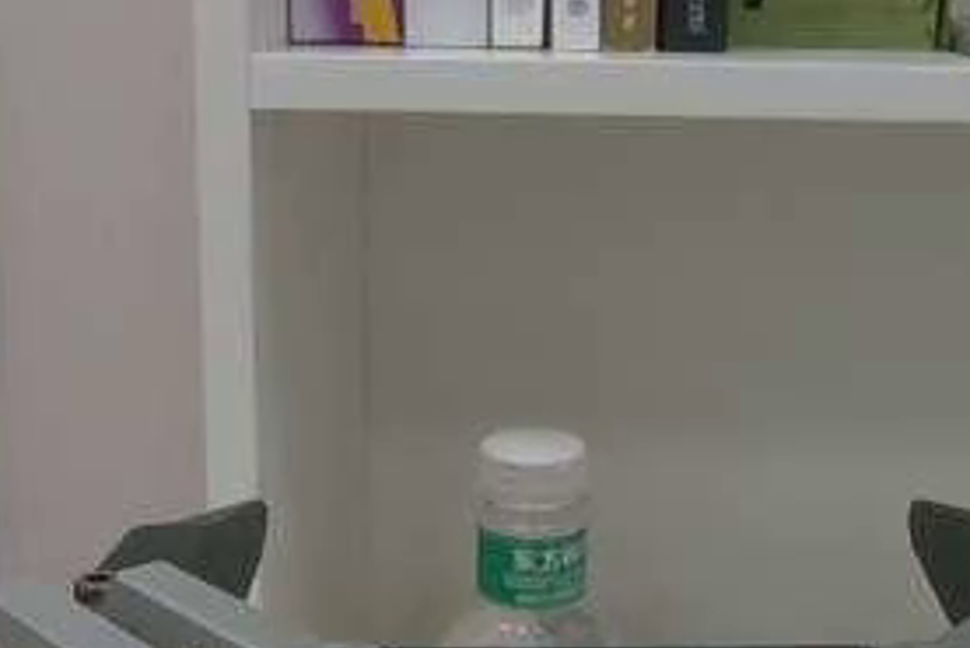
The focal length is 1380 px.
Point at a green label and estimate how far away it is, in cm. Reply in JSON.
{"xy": [534, 576], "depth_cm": 49.4}
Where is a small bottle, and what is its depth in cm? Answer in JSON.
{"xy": [534, 506], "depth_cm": 49.0}
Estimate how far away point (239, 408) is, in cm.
46.9
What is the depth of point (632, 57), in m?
0.47
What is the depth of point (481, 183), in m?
0.69
